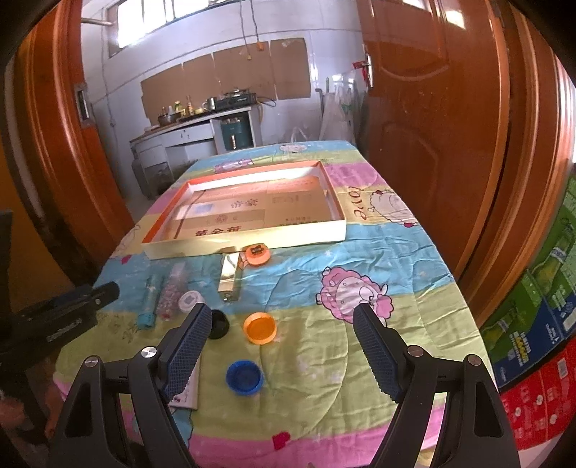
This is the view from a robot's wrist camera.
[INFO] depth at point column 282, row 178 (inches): 18.0
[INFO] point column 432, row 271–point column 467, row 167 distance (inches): 15.6
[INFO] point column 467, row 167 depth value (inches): 15.3
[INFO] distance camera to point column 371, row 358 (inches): 3.3
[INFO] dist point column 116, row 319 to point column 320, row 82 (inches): 90.9
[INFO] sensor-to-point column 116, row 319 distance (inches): 8.7
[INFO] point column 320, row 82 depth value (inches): 66.9
